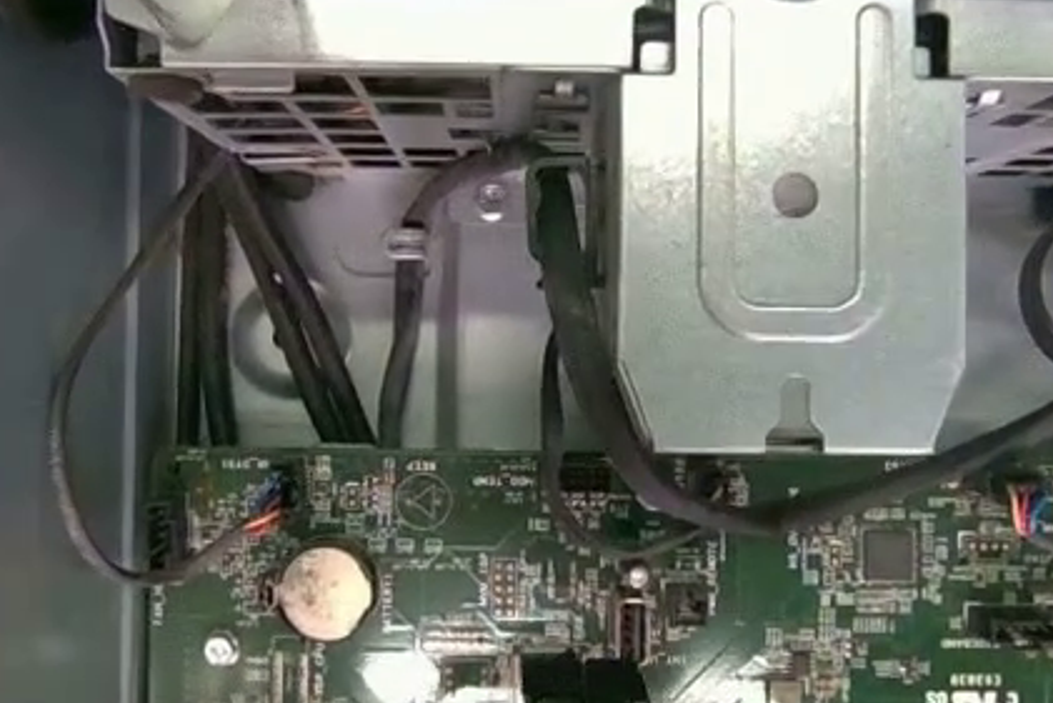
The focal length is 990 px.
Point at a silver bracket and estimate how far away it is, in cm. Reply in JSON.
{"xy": [789, 218], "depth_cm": 13.8}
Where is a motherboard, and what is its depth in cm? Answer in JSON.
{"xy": [901, 644], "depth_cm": 22.0}
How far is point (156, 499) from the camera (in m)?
0.212
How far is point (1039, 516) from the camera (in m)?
0.220
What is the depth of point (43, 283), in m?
0.177
